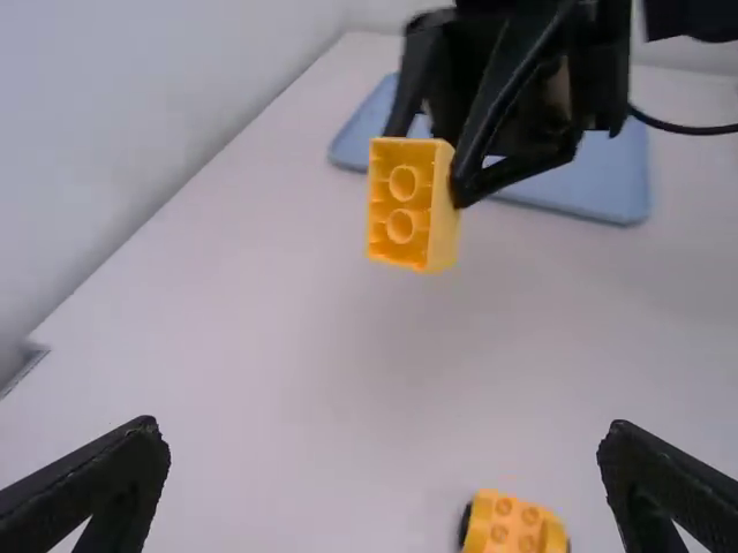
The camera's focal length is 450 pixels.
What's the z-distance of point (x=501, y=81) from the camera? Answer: 0.165 meters
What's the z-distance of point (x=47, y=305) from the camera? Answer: 0.429 meters
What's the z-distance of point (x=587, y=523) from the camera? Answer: 0.291 meters
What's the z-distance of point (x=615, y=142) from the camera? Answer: 0.577 meters
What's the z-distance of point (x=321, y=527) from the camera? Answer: 0.290 meters
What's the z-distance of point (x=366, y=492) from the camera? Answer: 0.305 meters
